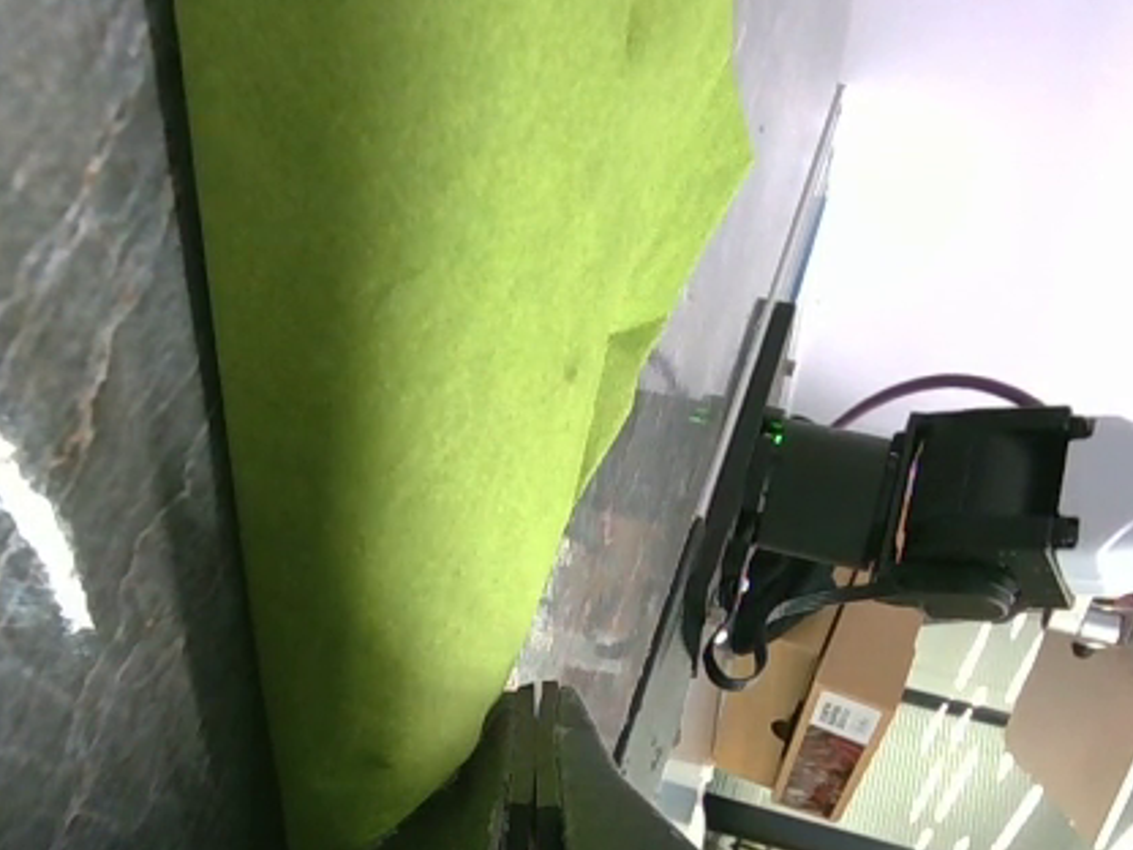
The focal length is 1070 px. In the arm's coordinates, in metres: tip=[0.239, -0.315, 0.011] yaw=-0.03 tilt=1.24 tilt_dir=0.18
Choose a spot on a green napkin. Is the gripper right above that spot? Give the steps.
Green napkin: at (472, 151)
Going straight down, the gripper lands at: (460, 691)
Error right in the picture ≈ -0.033 m
Error up in the picture ≈ 0.086 m
Picture right, in the arm's axes = (cos(yaw), sin(yaw)) = (cos(-0.03), sin(-0.03)) = (1.000, -0.030)
Picture up, in the arm's axes = (-sin(yaw), cos(yaw)) = (0.030, 1.000)
Move = error right · picture right + error up · picture up = -0.033 · (1.000, -0.030) + 0.086 · (0.030, 1.000) = (-0.030, 0.087) m
Target = tip + move = (0.239, -0.315) + (-0.030, 0.087) = (0.209, -0.228) m
Length of the move = √((-0.030)² + 0.087²) = 0.092 m
Lined up (within 0.02 m)? 0.092 ≥ 0.02, so no
